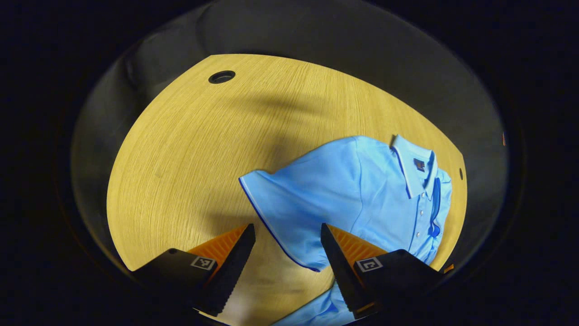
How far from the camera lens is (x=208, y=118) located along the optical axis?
179 mm

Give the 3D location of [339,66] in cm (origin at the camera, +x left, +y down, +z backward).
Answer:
(-11.8, -27.1, -25.1)

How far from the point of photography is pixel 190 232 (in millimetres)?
128

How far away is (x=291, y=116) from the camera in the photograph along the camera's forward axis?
0.199m

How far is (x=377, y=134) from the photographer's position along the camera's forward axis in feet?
0.714

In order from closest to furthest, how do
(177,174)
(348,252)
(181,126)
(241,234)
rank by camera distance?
(348,252)
(241,234)
(177,174)
(181,126)

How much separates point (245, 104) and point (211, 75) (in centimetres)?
14.7

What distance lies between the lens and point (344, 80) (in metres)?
0.257

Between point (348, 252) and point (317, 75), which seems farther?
point (317, 75)

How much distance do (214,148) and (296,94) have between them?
0.534 ft

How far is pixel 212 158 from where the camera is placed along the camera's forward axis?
0.531 ft

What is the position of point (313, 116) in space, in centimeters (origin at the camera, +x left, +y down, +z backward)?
(-3.7, -8.7, -20.6)

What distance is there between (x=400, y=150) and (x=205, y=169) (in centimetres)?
31.3

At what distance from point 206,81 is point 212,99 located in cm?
8.0

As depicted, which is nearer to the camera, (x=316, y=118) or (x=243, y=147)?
(x=243, y=147)

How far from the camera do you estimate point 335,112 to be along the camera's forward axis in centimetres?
21.6

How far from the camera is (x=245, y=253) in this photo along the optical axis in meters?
0.109

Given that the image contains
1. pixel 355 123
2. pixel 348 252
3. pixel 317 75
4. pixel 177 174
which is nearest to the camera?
pixel 348 252

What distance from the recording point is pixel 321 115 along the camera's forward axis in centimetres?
20.9

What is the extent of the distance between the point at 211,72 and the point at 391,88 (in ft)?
1.436

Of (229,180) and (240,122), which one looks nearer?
(229,180)

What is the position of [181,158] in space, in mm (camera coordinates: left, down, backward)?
(145, -12, -154)

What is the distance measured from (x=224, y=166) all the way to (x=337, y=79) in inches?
11.81
